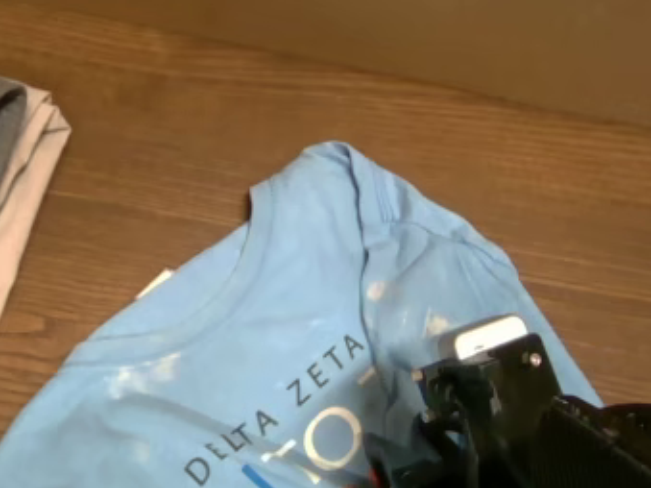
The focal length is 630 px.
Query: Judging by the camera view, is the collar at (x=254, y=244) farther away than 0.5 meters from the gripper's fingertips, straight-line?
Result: no
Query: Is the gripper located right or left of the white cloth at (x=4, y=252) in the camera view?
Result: right
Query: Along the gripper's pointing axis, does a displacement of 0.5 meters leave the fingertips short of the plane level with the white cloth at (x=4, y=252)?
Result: no
